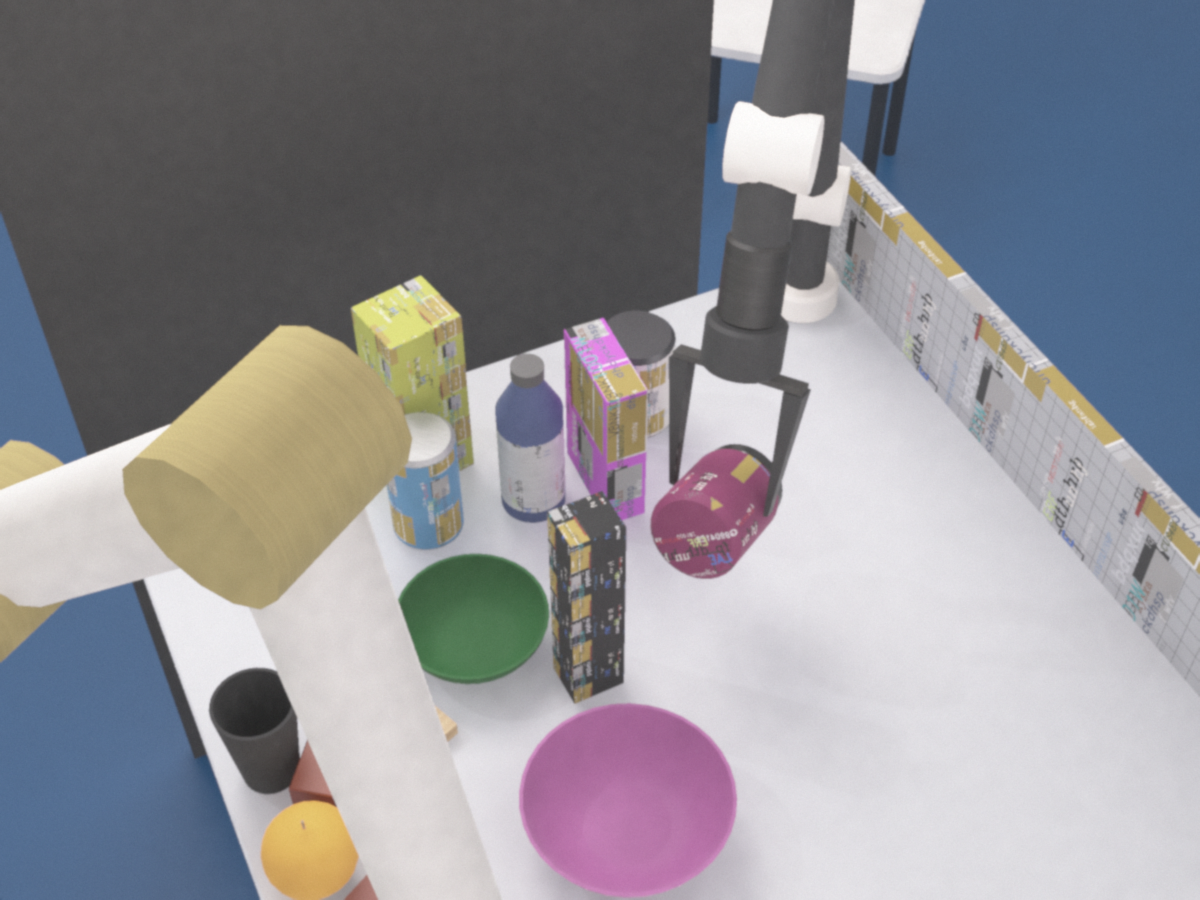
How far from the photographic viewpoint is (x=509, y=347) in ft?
6.797

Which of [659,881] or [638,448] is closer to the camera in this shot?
[659,881]

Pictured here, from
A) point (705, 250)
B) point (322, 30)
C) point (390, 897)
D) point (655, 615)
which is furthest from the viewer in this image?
point (705, 250)

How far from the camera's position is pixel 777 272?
1.220 meters

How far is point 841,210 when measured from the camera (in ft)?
5.219

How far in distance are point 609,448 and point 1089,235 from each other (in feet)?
6.658

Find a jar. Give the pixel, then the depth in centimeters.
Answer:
(714,512), 128.8 centimeters

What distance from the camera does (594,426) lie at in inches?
56.75

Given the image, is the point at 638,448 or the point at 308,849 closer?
the point at 308,849

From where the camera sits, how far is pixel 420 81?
1.728m

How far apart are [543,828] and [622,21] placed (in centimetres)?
94.0

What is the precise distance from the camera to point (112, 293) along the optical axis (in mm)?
1739

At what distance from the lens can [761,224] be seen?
1200 mm

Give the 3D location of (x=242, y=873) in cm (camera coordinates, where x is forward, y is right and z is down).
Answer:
(225.1, -49.9, 59.2)

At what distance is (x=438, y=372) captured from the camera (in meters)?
1.439

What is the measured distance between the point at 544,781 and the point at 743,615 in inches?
10.00

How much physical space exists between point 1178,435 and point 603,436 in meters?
1.710

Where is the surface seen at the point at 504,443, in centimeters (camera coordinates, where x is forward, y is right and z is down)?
(143.9, -8.5, -0.6)

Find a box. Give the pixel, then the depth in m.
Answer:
[606, 417], 1.396 m
